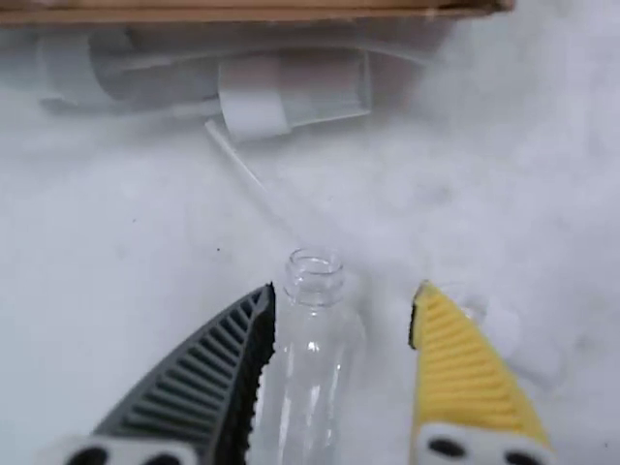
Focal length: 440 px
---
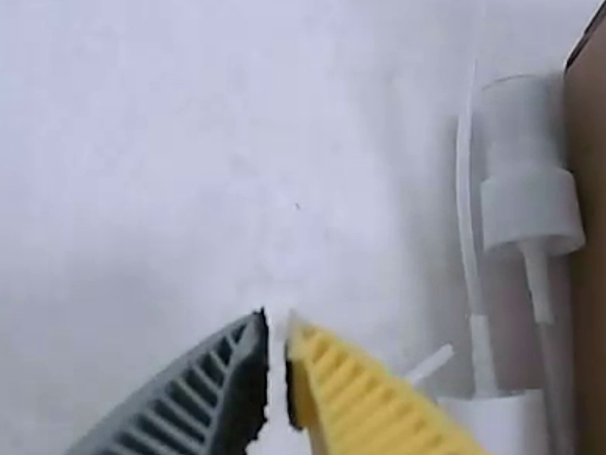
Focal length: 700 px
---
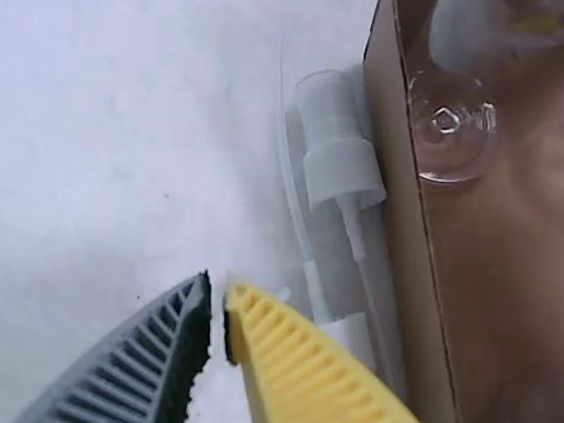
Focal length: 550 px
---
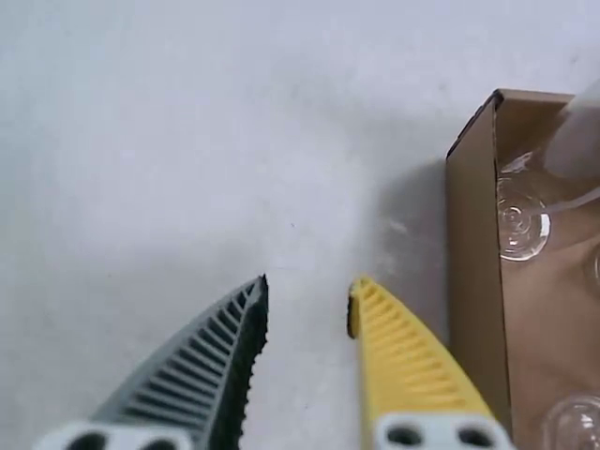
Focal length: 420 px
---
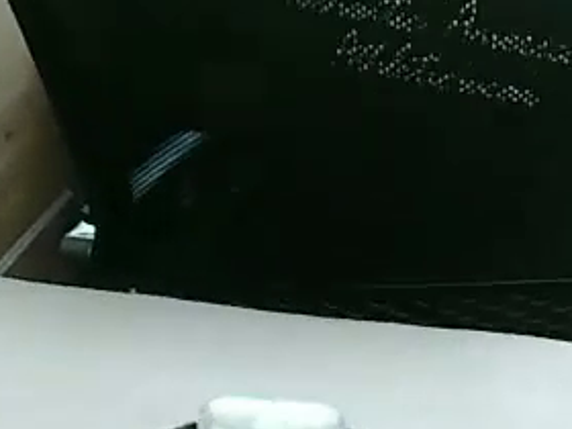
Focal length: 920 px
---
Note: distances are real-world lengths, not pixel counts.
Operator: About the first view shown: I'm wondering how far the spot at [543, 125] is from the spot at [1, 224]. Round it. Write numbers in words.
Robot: Eight inches
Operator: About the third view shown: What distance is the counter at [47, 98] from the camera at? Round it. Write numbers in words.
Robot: Seven inches
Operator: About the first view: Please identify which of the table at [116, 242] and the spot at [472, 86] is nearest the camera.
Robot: The spot at [472, 86]
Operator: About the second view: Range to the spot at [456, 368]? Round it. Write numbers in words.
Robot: Seven inches
